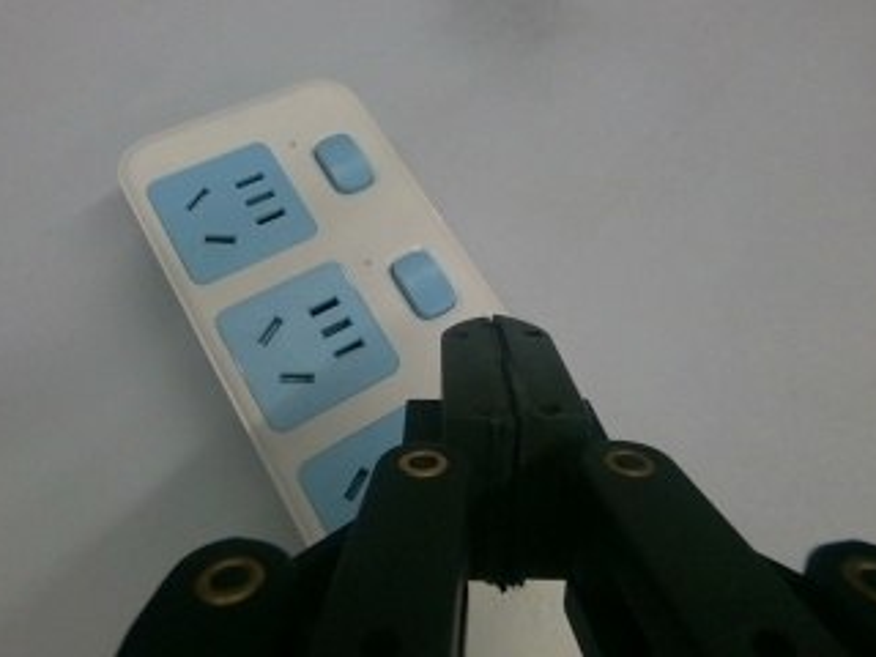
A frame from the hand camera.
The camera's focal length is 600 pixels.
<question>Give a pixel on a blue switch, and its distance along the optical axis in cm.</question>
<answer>(425, 286), 15.4 centimeters</answer>
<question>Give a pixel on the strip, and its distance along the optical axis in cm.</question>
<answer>(266, 275), 14.9 centimeters</answer>
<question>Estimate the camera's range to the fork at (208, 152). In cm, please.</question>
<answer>I can't see the fork here.</answer>
